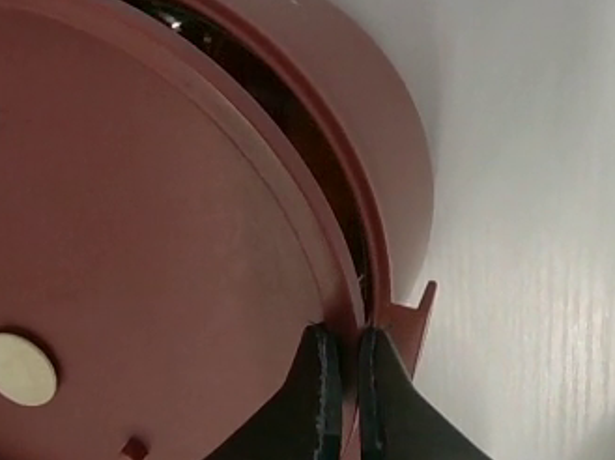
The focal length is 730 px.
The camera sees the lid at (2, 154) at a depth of 155 millimetres.
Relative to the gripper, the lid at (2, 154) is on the left.
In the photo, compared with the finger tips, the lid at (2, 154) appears higher.
